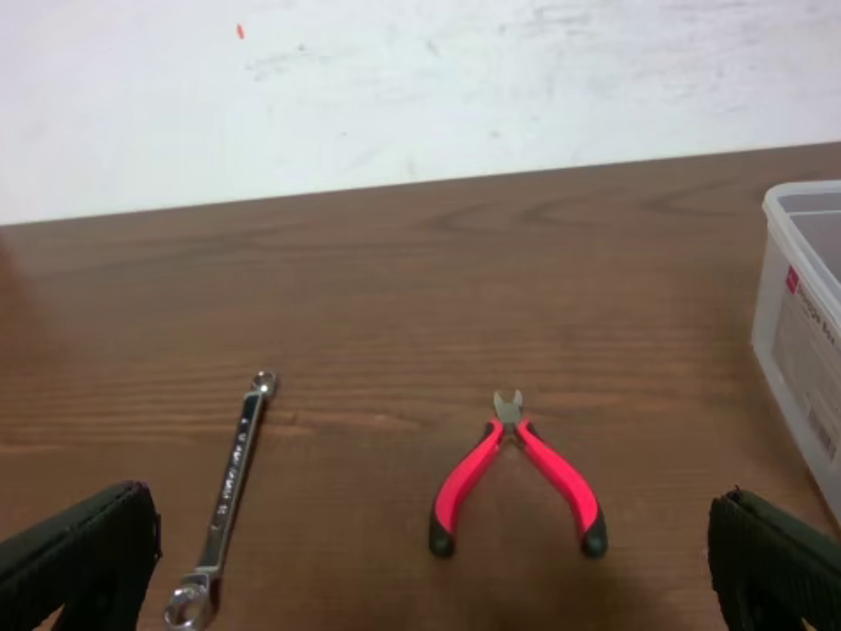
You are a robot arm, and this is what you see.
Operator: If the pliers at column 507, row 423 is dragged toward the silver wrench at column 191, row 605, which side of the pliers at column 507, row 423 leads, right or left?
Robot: Left
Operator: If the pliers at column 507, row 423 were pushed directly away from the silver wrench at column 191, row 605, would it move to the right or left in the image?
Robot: Right
